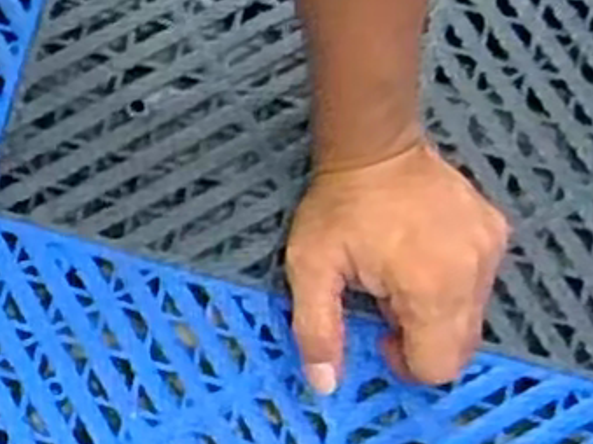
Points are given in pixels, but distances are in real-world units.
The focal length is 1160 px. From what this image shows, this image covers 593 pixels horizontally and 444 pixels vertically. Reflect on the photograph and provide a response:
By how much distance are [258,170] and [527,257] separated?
13.8 centimetres

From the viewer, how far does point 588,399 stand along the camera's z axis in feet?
1.926

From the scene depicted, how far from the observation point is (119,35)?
60.5 centimetres

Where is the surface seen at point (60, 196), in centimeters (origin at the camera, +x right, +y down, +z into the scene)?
(-11.8, -1.3, 57.4)

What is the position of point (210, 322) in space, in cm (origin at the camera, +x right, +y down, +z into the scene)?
(-4.2, 4.9, 57.0)

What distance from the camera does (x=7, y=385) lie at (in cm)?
53.8

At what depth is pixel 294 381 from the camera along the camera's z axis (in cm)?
56.9

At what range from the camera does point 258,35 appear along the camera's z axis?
61.9cm

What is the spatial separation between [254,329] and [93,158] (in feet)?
0.389

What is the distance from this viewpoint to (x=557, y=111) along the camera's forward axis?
63.0 cm

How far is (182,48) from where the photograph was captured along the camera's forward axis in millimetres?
608

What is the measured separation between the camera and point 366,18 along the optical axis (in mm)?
475

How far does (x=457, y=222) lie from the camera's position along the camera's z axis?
54.3 cm

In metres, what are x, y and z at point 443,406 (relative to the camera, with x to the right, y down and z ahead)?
(0.069, 0.090, 0.578)
